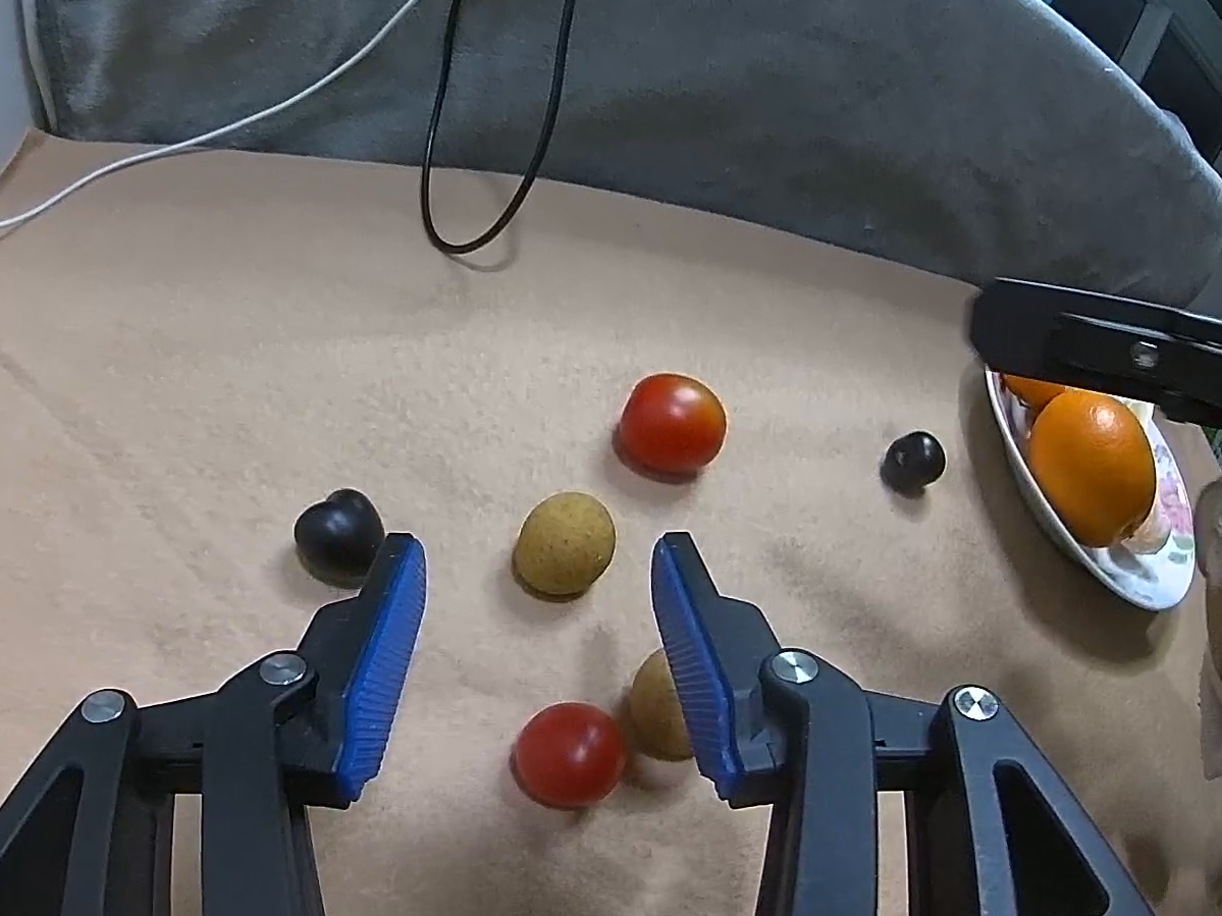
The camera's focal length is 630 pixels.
**Question:** Could you check which is nearer to the camera, the dark plum located at column 338, row 532 or the grey blanket-covered ledge located at column 654, row 7?
[a] the dark plum
[b] the grey blanket-covered ledge
**Answer:** a

**Question:** How far is it from the brown round fruit located at column 565, row 542 over to the large tomato located at column 672, row 422?
[a] 0.096 m
[b] 0.028 m
[c] 0.052 m
[d] 0.015 m
**Answer:** c

**Question:** The small tomato located at column 568, row 753 or the brown round fruit located at column 565, row 542, farther from camera?
[a] the brown round fruit
[b] the small tomato
**Answer:** a

**Question:** From this photo, how wide is the brown round fruit located at column 565, row 542?
[a] 0.025 m
[b] 0.052 m
[c] 0.106 m
**Answer:** a

**Question:** Tell me the distance between the camera and the large tomato located at column 672, row 422.
[a] 0.183 m
[b] 0.121 m
**Answer:** a

